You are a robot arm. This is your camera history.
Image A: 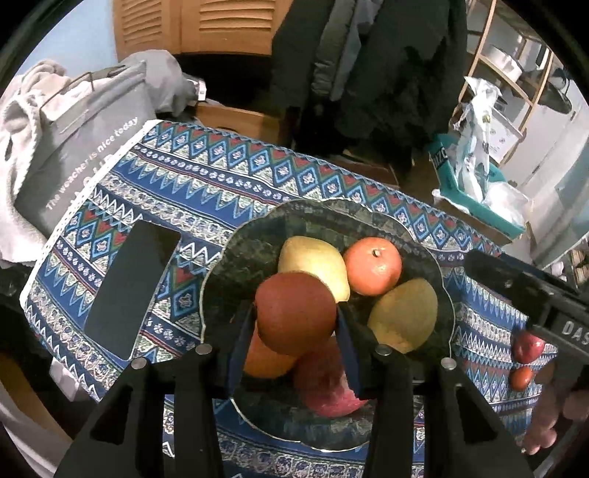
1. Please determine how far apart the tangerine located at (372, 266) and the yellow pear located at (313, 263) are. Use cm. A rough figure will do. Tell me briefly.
I'd say 6 centimetres.
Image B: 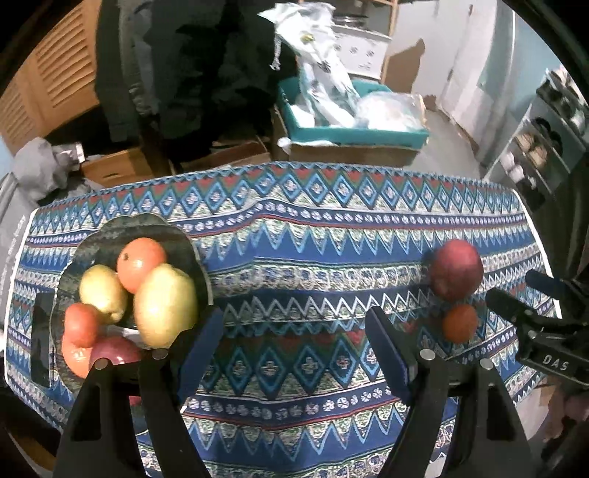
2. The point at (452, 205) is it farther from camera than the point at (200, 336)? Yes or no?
yes
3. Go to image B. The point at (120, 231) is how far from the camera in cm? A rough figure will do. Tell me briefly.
Roughly 24 centimetres from the viewpoint.
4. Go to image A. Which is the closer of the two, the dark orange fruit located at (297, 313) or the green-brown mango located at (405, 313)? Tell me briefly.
That would be the dark orange fruit.
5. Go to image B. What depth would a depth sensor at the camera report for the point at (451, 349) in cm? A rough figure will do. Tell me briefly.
About 21 centimetres.
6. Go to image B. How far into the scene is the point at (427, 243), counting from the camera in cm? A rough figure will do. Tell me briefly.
The point at (427, 243) sits about 28 centimetres away.
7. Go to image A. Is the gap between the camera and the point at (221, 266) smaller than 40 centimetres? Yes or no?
yes
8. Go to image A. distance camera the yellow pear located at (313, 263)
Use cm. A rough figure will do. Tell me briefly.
Depth: 19 centimetres.
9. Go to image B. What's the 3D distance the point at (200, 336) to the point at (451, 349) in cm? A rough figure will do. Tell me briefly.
Somewhere around 28 centimetres.
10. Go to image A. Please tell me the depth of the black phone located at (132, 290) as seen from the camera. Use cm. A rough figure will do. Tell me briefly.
Approximately 19 centimetres.
